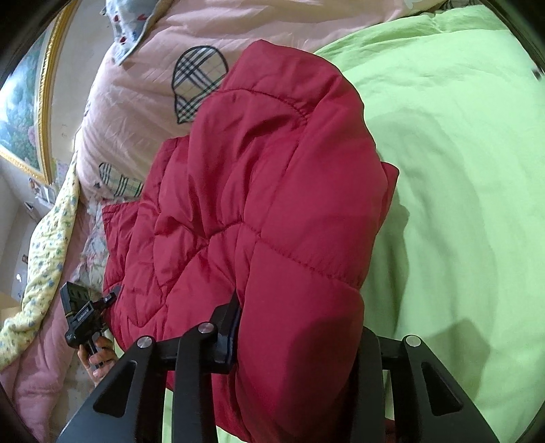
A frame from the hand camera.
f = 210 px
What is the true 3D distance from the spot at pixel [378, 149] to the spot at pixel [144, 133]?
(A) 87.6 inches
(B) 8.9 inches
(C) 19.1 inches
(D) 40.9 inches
C
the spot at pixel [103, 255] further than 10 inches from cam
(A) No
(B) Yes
B
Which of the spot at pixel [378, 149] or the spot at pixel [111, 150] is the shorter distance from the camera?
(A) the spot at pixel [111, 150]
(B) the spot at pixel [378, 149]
B
